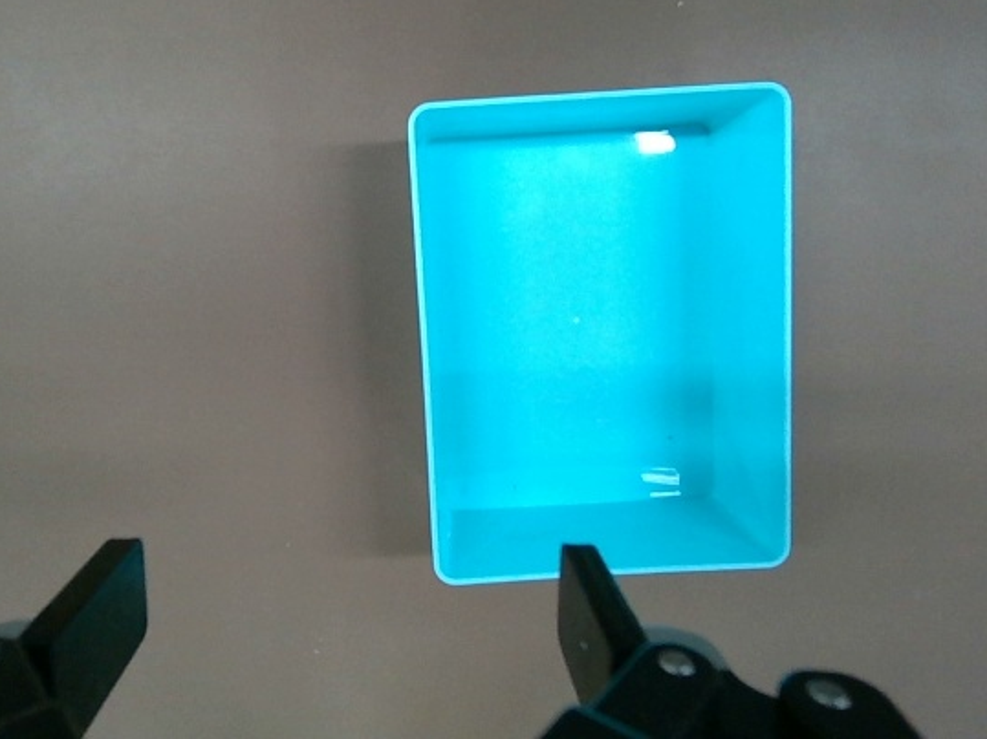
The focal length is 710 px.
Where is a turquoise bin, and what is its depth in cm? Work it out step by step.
Pixel: (603, 235)
Edges: (422, 343), (789, 323)
Apparent span = √((789 - 422)² + (343 - 323)²) = 368 px
Real span ≈ 25.5 cm
Distance from the camera = focal length · real span / apparent span = 710 · 25.5 / 368 = 49.2 cm
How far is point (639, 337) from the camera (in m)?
0.550
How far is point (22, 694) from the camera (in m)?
0.099
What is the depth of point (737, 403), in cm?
50.6
